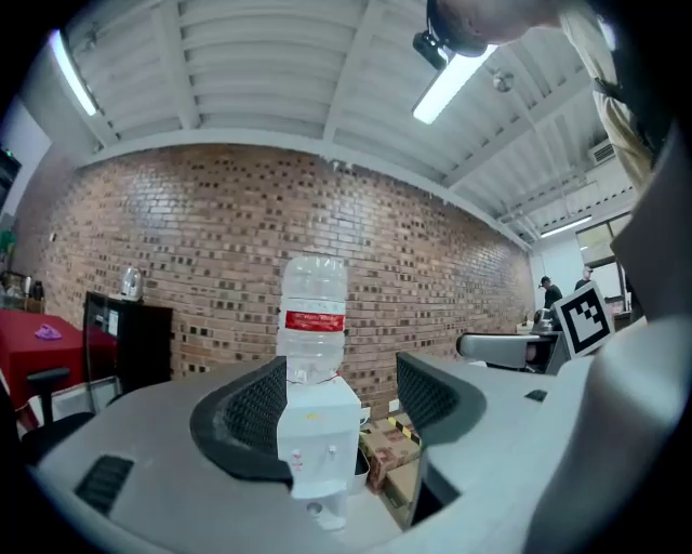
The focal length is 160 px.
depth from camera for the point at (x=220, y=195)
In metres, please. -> 0.94
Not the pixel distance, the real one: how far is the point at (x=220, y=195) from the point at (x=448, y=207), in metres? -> 2.33
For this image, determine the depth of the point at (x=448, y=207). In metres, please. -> 1.73
